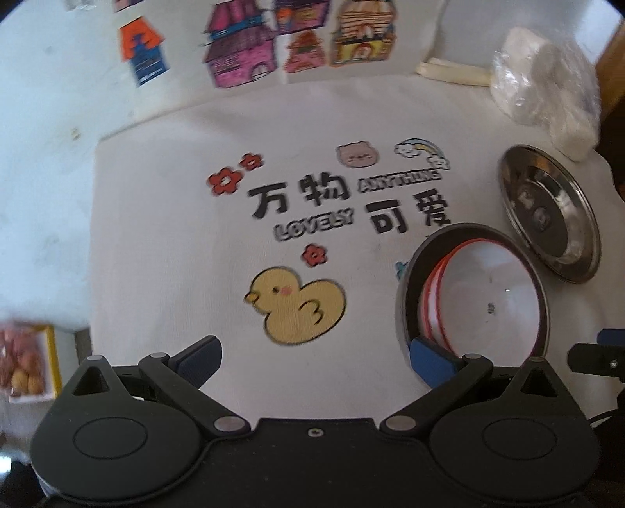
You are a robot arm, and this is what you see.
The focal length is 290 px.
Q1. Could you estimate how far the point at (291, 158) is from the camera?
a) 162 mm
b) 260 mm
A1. b

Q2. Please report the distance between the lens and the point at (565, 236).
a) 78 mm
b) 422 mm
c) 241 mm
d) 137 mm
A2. c

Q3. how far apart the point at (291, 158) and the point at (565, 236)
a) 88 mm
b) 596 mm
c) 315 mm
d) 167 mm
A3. c

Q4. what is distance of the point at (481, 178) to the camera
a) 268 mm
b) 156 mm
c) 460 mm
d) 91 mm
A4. a

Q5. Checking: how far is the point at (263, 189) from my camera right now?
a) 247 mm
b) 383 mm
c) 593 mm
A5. a

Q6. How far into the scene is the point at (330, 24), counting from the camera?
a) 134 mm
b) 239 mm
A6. b

